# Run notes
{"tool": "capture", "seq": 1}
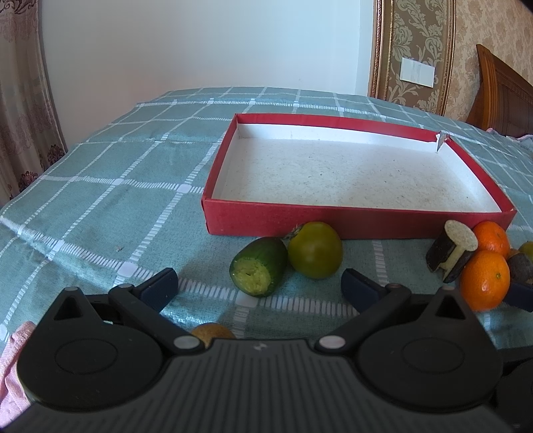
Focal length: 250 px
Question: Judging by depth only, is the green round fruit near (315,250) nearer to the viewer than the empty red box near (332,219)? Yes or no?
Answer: yes

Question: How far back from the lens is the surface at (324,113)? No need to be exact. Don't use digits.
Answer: forty-three centimetres

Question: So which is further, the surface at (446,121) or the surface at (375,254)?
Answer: the surface at (446,121)

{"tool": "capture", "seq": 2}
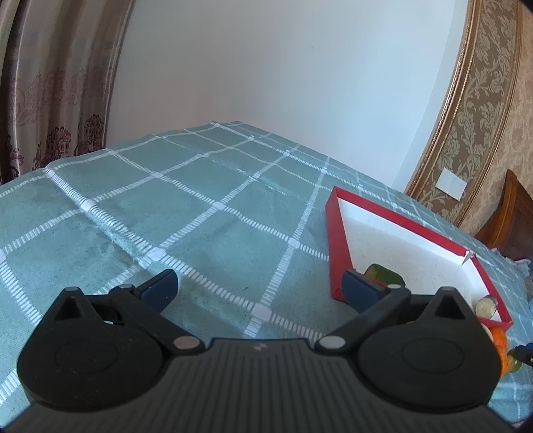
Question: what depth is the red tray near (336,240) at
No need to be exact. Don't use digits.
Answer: twenty-four centimetres

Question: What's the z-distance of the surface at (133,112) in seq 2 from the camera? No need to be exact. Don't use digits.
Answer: eighty-two centimetres

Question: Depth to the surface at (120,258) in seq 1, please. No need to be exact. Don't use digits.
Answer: sixteen centimetres

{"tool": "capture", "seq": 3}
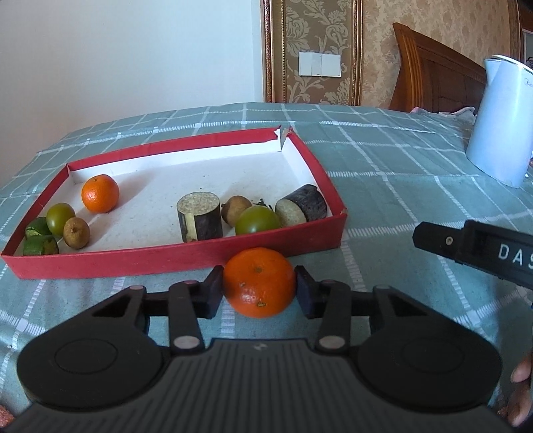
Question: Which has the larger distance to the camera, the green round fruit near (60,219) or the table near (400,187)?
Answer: the table

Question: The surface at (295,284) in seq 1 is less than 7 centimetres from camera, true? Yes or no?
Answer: no

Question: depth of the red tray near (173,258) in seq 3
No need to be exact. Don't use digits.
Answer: sixteen centimetres

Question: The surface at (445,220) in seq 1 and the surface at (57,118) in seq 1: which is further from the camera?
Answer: the surface at (57,118) in seq 1

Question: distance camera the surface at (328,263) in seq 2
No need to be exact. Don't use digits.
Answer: twenty-four centimetres

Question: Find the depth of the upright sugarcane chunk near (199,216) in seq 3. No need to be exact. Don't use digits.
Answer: seventeen centimetres

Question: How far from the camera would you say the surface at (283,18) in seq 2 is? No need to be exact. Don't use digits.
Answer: sixty-six centimetres

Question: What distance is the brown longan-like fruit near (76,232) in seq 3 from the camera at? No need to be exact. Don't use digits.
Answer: eighteen centimetres

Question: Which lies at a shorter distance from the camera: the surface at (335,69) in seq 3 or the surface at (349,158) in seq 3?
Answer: the surface at (349,158) in seq 3

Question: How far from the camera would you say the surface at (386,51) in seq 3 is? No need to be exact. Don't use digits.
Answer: eighty-three centimetres

